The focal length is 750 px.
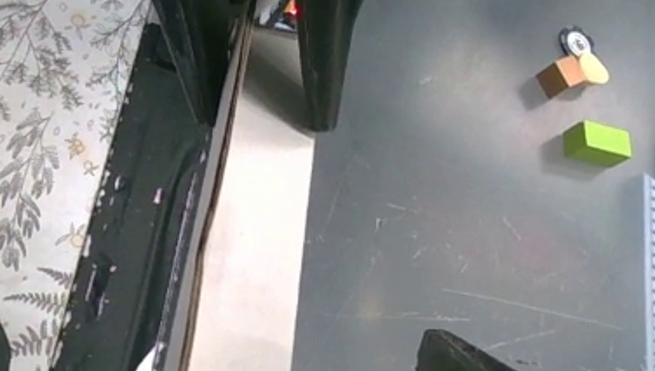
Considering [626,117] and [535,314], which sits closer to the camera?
[535,314]

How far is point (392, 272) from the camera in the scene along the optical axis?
0.560m

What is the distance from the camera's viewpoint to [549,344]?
60.7cm

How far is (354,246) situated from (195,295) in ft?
1.352

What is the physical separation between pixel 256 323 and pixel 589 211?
0.582 meters

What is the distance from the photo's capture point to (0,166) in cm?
45.3

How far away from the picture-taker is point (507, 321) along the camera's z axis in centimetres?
59.5

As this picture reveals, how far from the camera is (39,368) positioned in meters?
0.420

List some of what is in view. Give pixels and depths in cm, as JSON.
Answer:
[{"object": "paper box", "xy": [251, 323], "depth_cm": 14.6}]

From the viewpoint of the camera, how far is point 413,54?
649mm

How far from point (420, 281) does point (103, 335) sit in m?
0.242

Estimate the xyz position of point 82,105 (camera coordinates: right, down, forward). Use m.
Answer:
(-0.166, -0.054, 0.494)

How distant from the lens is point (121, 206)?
481 mm

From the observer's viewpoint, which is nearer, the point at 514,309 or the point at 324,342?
the point at 324,342

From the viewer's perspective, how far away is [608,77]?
2.365 ft

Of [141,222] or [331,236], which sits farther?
[331,236]

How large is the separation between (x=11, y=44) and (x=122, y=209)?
0.135m

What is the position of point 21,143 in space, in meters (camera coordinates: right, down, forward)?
(-0.197, -0.027, 0.465)
